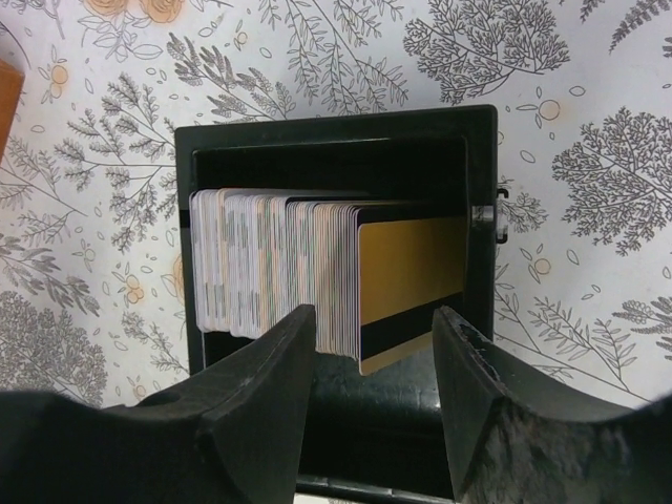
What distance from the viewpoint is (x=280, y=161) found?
0.179m

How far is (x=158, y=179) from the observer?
280mm

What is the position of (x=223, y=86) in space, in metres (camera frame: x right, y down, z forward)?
(-0.062, -0.091, 0.257)

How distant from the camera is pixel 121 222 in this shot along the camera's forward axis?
0.965 feet

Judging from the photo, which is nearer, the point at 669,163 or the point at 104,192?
the point at 669,163

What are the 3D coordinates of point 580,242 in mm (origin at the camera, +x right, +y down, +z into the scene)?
(113, -5, 201)

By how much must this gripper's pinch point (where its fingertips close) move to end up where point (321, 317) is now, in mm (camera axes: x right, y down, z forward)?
(-17, 3, 14)

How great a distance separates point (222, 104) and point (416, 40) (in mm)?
111

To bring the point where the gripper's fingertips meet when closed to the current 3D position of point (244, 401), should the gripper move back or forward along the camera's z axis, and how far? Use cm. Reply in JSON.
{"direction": "back", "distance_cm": 7.6}

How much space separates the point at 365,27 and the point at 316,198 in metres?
0.109

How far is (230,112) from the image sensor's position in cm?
25.7

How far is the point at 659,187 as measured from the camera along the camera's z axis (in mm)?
186

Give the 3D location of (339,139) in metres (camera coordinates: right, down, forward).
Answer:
(0.002, -0.038, 0.154)

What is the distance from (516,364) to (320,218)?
0.286 ft

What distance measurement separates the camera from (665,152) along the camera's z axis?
0.184m

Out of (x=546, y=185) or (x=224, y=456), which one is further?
(x=546, y=185)

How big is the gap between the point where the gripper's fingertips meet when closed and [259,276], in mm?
46

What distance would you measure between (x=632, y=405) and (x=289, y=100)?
22.8 cm

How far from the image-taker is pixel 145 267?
0.292 meters

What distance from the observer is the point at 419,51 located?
0.217 m

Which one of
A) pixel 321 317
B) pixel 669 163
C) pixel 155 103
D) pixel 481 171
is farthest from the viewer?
pixel 155 103

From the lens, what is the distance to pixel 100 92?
28.7 cm

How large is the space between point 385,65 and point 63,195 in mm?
224

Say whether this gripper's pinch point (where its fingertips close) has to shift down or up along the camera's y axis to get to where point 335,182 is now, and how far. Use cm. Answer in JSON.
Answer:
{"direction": "up", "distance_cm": 5.2}

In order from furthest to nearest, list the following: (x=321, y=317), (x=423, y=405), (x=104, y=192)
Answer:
1. (x=104, y=192)
2. (x=423, y=405)
3. (x=321, y=317)

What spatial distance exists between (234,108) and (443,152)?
143 mm

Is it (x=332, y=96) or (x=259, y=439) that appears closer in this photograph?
(x=259, y=439)
